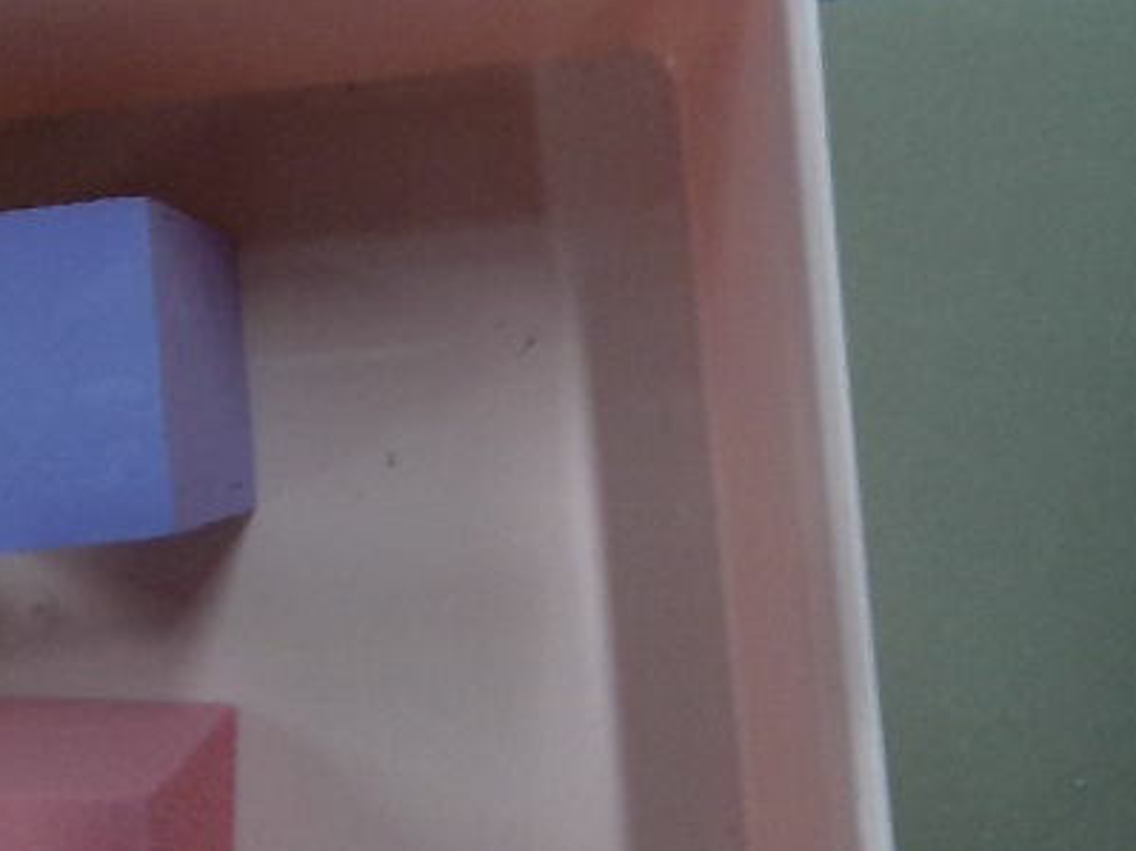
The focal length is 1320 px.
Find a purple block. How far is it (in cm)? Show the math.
Location: (44, 395)
Opposite edges: (22, 211), (53, 547)
Size in the image = √((53 − 22)² + (547 − 211)²) = 337 px
Physical size ≈ 6.0 cm
Distance = focal length × physical size ÷ size in the image = 1320 × 6.0 ÷ 337 = 23.5 cm
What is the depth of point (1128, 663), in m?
0.280
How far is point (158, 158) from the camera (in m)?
0.298
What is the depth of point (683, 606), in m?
0.284
